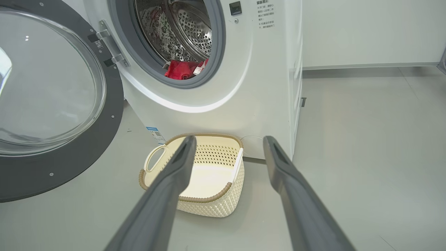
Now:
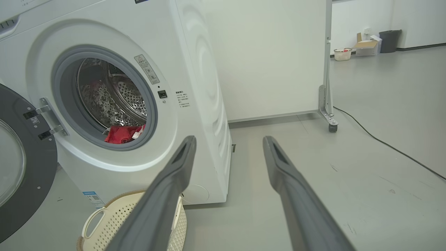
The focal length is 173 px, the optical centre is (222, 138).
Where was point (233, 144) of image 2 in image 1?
[303, 97]
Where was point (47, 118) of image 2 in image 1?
[108, 45]
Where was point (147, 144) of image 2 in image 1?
[209, 82]
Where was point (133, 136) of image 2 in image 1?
[195, 72]
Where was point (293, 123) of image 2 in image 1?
[392, 79]
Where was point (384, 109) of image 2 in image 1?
out of view
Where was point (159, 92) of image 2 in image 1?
[231, 5]
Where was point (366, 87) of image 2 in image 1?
out of view
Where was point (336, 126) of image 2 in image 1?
out of view
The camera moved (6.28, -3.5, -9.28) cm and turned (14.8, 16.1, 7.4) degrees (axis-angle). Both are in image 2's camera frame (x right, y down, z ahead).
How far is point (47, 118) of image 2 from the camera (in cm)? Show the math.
Same point in image 1: (108, 45)
Lens distortion: too large to triangulate
Estimated depth ~ 51.2 cm
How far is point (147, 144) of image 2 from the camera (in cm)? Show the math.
Same point in image 1: (209, 82)
Lens distortion: small
With the camera's turn undone = (209, 82) rotated by (-14.8, -16.1, -7.4) degrees = (155, 132)
Disparity in y = 132 - 144 = -12 px
Pixels from centre = 132 - 138 = -6 px
Depth = (focal length * move down - pixels from centre * move ahead) / disparity = (173 * (-3.5) - (-6) * (-9.28)) / (-12) = (-605.5 - 55.68) / (-12) = -661.18 / (-12) = 55.1 cm
